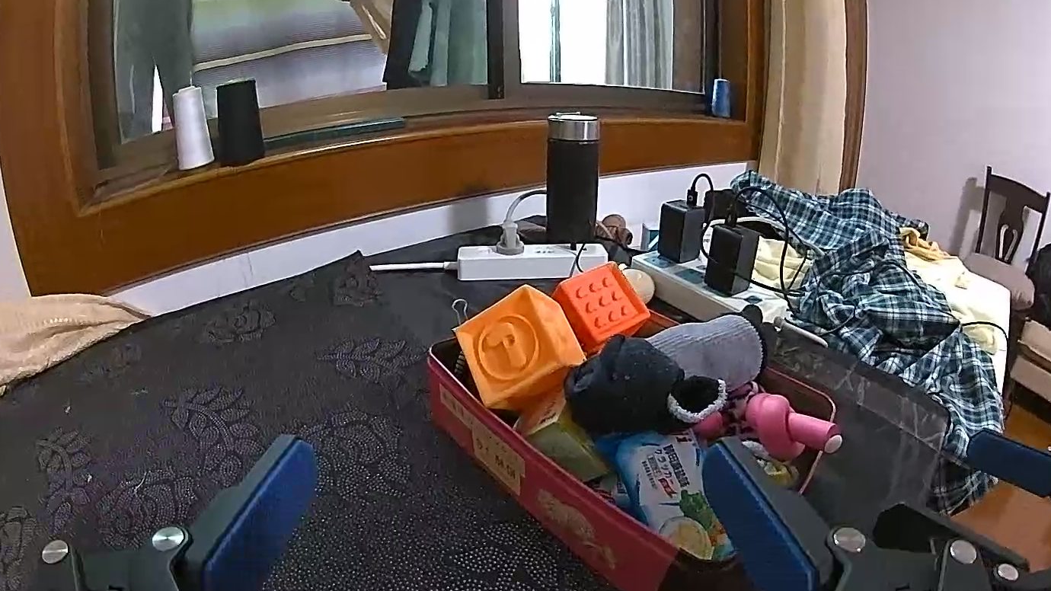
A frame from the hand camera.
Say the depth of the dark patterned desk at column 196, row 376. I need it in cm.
About 37.8cm
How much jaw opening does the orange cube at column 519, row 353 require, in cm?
About 6.4cm
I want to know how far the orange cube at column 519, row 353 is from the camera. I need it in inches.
About 10.2in
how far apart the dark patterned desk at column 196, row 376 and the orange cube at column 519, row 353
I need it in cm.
About 33.3cm
